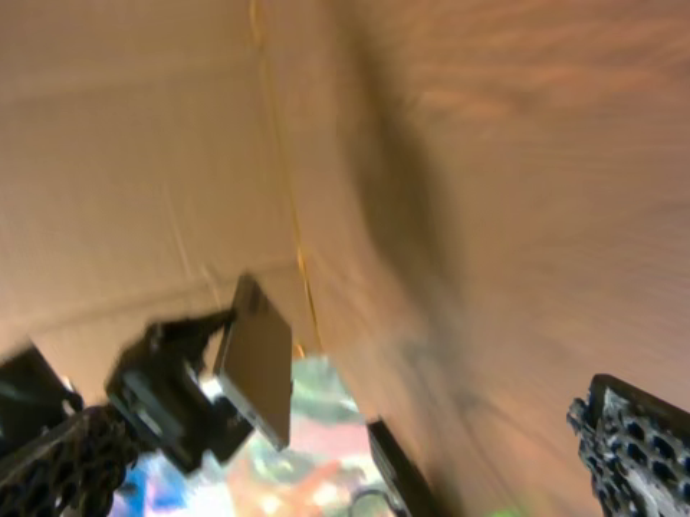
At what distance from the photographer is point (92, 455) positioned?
9.1cm

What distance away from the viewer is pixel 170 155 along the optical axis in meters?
0.806

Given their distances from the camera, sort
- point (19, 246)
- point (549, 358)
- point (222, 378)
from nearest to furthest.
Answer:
point (549, 358)
point (222, 378)
point (19, 246)

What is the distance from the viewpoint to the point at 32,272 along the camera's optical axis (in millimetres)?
794

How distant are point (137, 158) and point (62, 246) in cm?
20.2

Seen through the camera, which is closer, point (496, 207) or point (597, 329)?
point (597, 329)

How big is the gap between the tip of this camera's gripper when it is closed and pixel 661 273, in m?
0.135

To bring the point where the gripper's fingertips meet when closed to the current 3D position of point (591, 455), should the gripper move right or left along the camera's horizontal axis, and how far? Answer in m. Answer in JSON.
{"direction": "right", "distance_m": 0.047}

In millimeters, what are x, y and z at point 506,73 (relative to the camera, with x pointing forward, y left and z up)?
(213, -73, 84)

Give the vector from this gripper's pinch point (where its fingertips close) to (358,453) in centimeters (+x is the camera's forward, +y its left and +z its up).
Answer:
(102.5, -3.5, -43.2)

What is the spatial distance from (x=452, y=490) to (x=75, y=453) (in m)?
0.412

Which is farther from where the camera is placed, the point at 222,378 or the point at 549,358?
the point at 222,378

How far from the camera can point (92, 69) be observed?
739 millimetres

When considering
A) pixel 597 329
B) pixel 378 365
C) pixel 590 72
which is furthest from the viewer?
pixel 378 365

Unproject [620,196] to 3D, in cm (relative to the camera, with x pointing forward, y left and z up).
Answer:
(17.1, -10.0, 2.3)

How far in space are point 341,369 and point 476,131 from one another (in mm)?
644

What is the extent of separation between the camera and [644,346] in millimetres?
178

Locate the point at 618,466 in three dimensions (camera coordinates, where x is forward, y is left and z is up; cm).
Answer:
(7.4, -4.3, -3.3)

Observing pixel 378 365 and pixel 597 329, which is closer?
pixel 597 329

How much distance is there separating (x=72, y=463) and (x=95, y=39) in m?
0.831

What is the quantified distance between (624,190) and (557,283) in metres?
0.061

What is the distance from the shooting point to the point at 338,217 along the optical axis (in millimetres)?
577

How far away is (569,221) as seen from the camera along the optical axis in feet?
0.654

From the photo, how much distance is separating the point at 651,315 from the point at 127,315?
2.845ft

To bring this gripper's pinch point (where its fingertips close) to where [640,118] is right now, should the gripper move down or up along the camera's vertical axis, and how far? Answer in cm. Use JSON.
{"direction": "up", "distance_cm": 8.1}

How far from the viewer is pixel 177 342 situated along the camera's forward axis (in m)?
0.343

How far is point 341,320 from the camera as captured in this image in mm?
720
